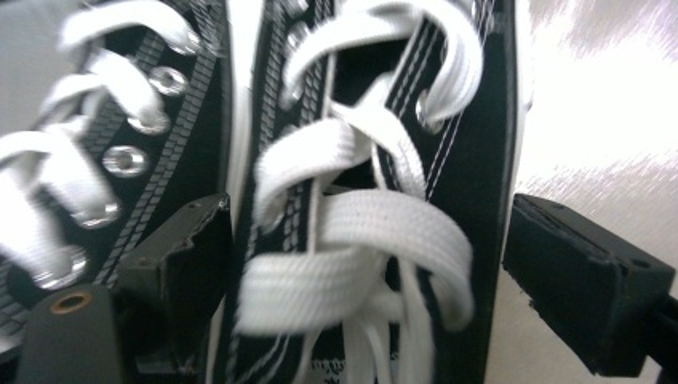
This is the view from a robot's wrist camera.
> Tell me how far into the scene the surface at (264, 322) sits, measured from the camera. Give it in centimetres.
Roughly 8.9 centimetres.
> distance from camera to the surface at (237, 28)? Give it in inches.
Looks like 4.9 inches.
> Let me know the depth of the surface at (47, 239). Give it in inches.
Maybe 3.3 inches.
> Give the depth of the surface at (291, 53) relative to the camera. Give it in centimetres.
9.9 centimetres or so.
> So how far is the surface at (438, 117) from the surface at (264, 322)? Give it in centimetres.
That's roughly 6.7 centimetres.
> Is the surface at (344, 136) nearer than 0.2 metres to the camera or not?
Yes
